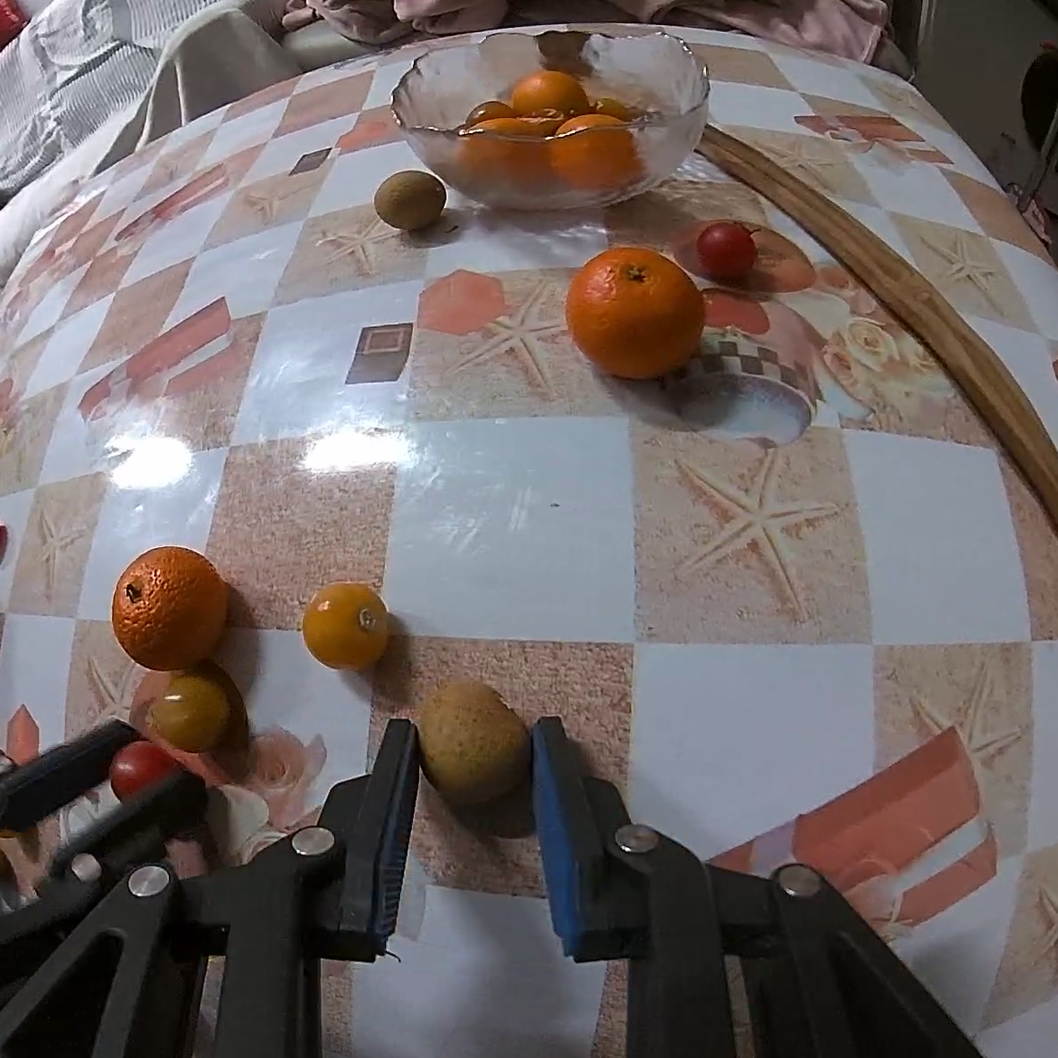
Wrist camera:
(1) Could you tell me the width of the small orange-yellow fruit at (347, 626)?
Solution: 2cm
(2) Nearer to camera: the brown fruit at (409, 200), or the small orange-yellow fruit at (347, 626)?
Solution: The small orange-yellow fruit is closer.
(3) Find the real distance, not the image one, between the brown fruit at (409, 200) and the red tomato at (726, 249).
Solution: The distance is about 11cm.
